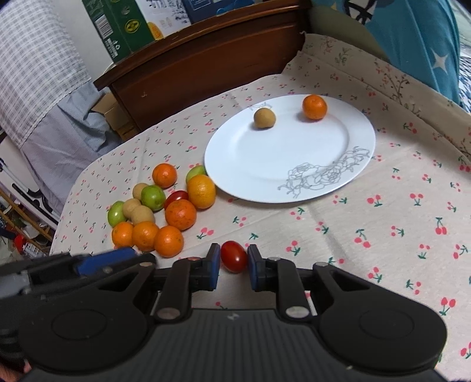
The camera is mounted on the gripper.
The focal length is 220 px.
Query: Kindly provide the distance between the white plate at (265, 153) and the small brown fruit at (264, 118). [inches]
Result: Roughly 2.1 inches in a straight line.
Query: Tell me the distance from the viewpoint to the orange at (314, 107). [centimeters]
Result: 24.5 centimeters, roughly.
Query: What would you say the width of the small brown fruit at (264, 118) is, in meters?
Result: Somewhere near 0.030 meters.
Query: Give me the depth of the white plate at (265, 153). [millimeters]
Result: It's roughly 251 millimeters from the lens.
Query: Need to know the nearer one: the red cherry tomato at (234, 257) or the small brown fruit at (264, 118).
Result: The red cherry tomato is nearer.
